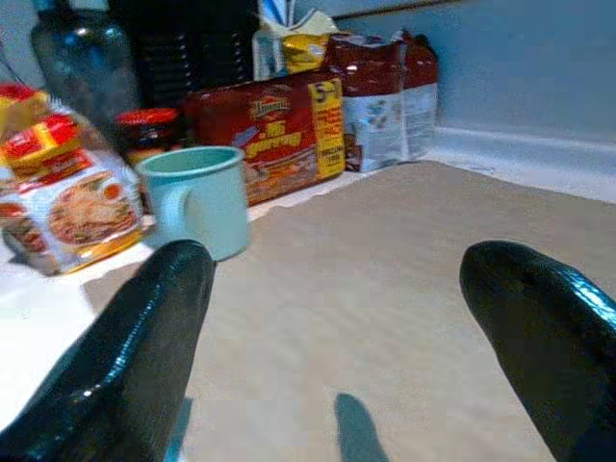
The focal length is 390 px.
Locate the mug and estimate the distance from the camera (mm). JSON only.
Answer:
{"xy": [197, 201], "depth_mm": 294}

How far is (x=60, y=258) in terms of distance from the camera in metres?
0.321

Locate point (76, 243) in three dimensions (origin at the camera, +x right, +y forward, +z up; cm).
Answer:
(-19.3, 32.5, -1.4)

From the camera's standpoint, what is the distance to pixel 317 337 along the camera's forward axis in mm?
235

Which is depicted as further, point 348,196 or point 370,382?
point 348,196

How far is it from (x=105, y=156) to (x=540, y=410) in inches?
14.36

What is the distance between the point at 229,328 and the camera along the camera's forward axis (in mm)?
247

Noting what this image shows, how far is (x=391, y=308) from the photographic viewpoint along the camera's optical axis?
25.4 centimetres

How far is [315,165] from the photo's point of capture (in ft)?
1.535

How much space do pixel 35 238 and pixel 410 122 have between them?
0.437m

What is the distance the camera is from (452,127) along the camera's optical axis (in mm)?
556

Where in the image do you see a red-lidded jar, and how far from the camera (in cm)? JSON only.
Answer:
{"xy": [143, 129], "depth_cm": 39.7}

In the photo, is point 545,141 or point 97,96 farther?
point 545,141

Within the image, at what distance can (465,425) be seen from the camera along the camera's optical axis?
176mm

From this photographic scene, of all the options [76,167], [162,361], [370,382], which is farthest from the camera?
[76,167]

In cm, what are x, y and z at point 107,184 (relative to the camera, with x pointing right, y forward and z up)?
(-17.5, 34.1, 3.8)

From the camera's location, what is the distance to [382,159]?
510mm

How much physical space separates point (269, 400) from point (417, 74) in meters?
0.448

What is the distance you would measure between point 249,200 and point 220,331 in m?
0.204
